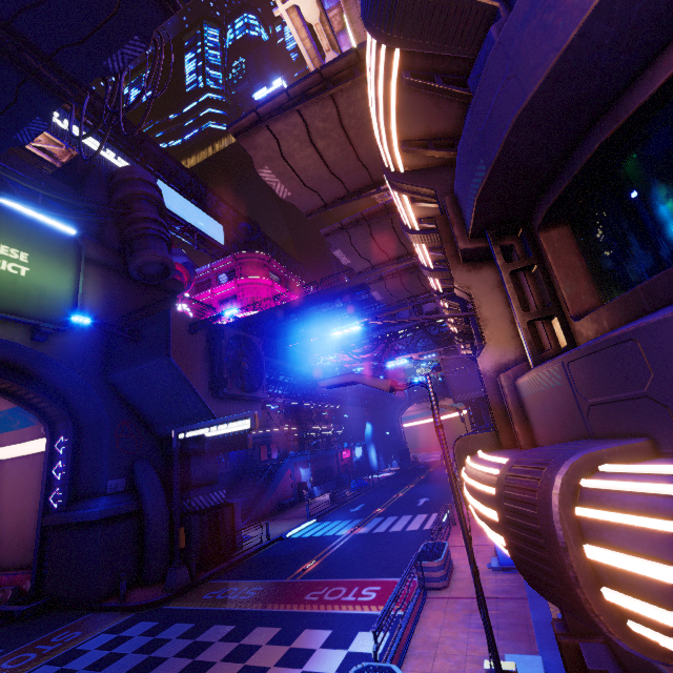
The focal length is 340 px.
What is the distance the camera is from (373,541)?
18.6 m

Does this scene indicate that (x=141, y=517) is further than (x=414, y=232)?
Yes

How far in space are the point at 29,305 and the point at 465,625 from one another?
69.9ft

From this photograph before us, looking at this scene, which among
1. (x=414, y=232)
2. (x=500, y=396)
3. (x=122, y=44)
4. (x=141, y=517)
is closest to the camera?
(x=500, y=396)

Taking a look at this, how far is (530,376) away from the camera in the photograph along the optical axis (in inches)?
113

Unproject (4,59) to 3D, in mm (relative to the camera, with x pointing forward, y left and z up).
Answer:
(8469, 8350, 6973)

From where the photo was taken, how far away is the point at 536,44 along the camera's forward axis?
221 centimetres

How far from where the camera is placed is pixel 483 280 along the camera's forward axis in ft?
13.5

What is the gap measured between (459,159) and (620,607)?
3657mm

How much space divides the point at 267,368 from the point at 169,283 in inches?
383

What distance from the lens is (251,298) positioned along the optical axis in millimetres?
49844

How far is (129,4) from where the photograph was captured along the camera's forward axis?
802 cm

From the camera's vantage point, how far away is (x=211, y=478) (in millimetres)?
21141

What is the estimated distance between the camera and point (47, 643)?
1253 centimetres

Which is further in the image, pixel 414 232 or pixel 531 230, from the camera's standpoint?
pixel 414 232

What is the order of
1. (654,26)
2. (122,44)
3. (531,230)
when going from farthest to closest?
(122,44) > (531,230) > (654,26)

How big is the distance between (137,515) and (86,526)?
2.18m

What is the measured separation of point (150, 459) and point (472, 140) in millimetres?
22835

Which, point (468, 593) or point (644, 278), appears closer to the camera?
point (644, 278)

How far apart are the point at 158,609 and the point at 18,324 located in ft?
46.7

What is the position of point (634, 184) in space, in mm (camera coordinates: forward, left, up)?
(2396, -2123, 1082)

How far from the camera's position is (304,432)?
5194 centimetres

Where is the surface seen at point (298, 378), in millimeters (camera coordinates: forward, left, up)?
(30859, 3520, -3809)
